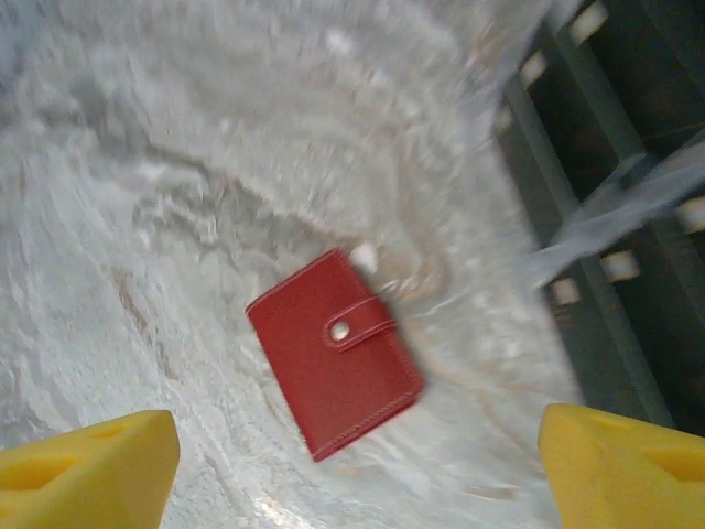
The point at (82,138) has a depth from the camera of 43.6 centimeters.
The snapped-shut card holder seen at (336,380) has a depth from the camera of 24.5 centimeters.
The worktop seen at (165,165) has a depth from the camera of 37.5 centimeters.
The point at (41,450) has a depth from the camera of 7.3 centimeters.
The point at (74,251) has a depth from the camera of 39.2 centimeters.
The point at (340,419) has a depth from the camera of 23.8 centimeters.
